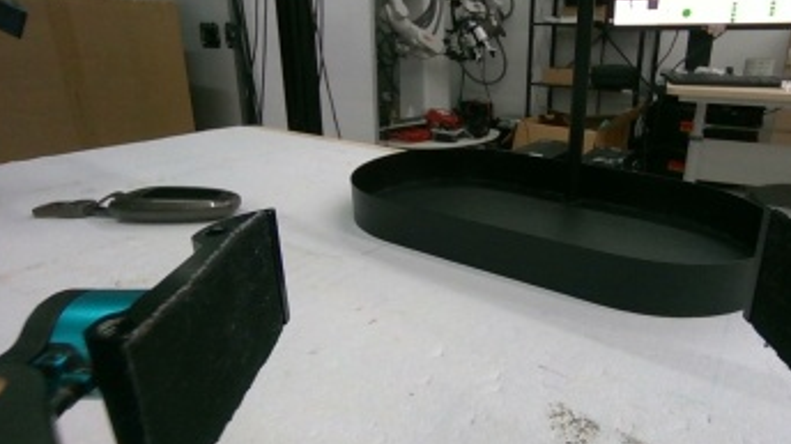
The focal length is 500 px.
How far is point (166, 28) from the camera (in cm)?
179.6
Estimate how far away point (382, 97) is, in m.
3.169
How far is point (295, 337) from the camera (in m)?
0.226
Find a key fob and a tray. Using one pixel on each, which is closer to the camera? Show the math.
Key fob: at (164, 203), depth: about 36.1 cm
Tray: at (550, 256), depth: about 26.4 cm
Depths: 26.4 < 36.1
Closer to the camera: tray
